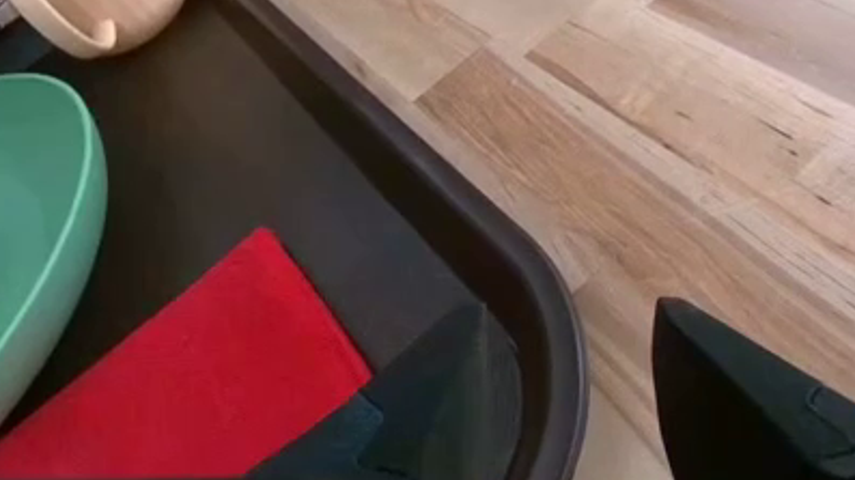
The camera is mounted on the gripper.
If the pale yellow handle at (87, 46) switched sides relative to the gripper, would it end up on the camera's left?
[A] no
[B] yes
[A] no

To push the pale yellow handle out of the shot without it ever being centred, should the camera turn left or right?
[A] right
[B] left
[A] right

